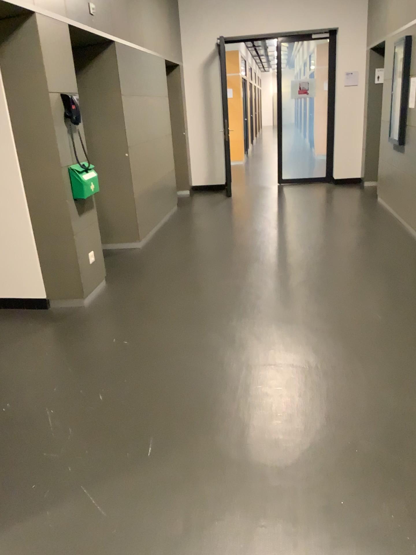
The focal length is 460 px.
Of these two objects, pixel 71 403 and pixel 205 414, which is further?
pixel 71 403

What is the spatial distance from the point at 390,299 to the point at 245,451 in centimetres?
190

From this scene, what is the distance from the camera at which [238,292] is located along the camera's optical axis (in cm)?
370

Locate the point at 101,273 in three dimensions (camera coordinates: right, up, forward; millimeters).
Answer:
(-928, -16, 4070)

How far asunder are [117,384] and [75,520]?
2.98 feet

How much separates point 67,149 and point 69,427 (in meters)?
2.04

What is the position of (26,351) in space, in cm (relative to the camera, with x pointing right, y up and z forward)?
(-119, -52, 302)

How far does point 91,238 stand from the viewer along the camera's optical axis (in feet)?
12.6

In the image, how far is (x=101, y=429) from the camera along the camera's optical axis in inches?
87.6

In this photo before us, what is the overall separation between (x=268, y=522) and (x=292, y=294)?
6.91ft

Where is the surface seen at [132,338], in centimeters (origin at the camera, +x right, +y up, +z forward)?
(-50, -45, 309)

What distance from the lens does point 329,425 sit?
7.02 feet

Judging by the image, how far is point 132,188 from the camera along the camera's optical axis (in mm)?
4902

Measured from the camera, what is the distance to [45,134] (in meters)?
3.24

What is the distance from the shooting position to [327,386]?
95.7 inches

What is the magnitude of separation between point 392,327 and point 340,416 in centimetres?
102

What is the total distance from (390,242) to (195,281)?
81.7 inches

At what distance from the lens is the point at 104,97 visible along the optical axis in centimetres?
465

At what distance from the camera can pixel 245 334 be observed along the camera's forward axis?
3035mm

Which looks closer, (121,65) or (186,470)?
(186,470)

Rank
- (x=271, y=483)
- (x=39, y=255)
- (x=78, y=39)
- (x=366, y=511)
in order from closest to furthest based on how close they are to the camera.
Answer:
(x=366, y=511)
(x=271, y=483)
(x=39, y=255)
(x=78, y=39)

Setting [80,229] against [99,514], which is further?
[80,229]

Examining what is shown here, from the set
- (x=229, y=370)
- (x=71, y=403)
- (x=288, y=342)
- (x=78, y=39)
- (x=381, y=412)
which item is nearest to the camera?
(x=381, y=412)
